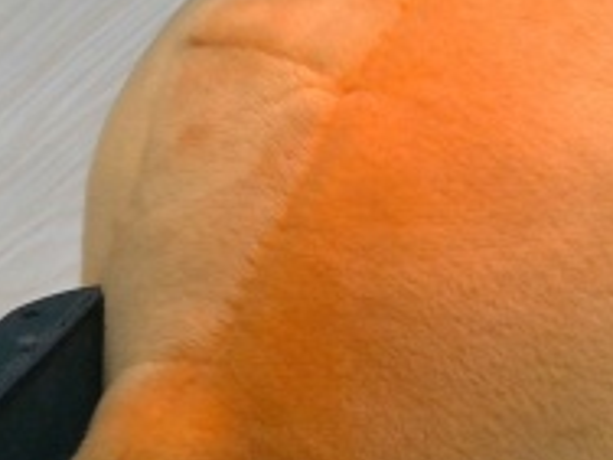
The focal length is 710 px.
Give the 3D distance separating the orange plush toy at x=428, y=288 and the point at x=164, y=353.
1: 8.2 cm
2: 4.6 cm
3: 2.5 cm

3

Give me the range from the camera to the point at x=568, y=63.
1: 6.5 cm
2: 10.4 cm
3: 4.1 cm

1

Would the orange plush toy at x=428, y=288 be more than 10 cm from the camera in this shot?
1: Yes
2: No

2

